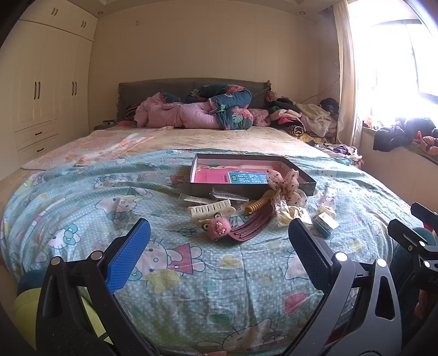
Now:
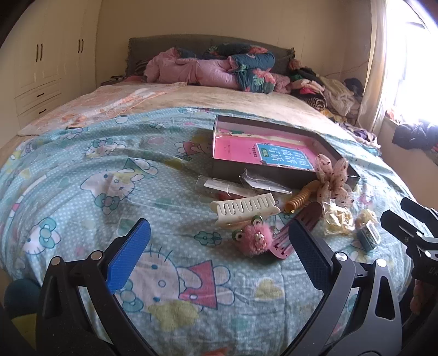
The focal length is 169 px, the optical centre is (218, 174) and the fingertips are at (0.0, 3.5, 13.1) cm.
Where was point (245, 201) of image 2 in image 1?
[210, 205]
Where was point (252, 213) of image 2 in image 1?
[214, 211]
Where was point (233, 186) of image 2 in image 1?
[204, 199]
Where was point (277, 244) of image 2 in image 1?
[236, 232]
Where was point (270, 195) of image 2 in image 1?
[227, 200]
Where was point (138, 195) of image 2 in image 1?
[140, 209]
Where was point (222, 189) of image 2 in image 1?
[196, 201]
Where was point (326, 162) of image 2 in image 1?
[275, 174]
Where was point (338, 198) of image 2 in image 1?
[291, 200]
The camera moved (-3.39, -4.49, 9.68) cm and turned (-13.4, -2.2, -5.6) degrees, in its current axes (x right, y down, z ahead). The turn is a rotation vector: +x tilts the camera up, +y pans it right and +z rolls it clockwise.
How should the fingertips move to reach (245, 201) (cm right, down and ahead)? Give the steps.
Same point in image 1: (210, 205)
Lens distortion: small
With the camera's turn undone = (210, 205) rotated by (13.4, 2.2, 5.6) degrees = (216, 165)
Parallax in y = 165 - 201 = -36 px
Pixels from centre = 165 - 174 = -9 px
Depth = (focal length × move down - pixels from centre × move ahead) / parallax = (169 × (-4.49) - (-9) × 9.68) / (-36) = (-758.81 - (-87.12)) / (-36) = -671.69 / (-36) = 18.7 cm
Right of the camera = (x - centre x) × depth / focal length = (245 - 218) × 18.7 / 169 = 3.0 cm
Down from the camera = (y - centre y) × depth / focal length = (201 - 174) × 18.7 / 169 = 3.0 cm
From the fingertips = (right, down, depth) - fingertips = (3.0, 3.0, 18.7) - (0.0, 3.5, 13.1) = (3.0, -0.5, 5.6) cm
Between the fingers? no
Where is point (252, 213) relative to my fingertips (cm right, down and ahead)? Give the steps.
Same point in image 1: (214, 211)
Lens distortion: small
With the camera's turn undone = (214, 211) rotated by (13.4, 2.2, 5.6) degrees = (219, 171)
Parallax in y = 171 - 213 = -42 px
Pixels from centre = 171 - 174 = -3 px
Depth = (focal length × move down - pixels from centre × move ahead) / parallax = (169 × (-4.49) - (-3) × 9.68) / (-42) = (-758.81 - (-29.04)) / (-42) = -729.77 / (-42) = 17.4 cm
Right of the camera ≈ 3.6 cm
Down from the camera ≈ 4.2 cm
From the fingertips = (right, down, depth) - fingertips = (3.6, 4.2, 17.4) - (0.0, 3.5, 13.1) = (3.6, 0.7, 4.3) cm
Between the fingers? no
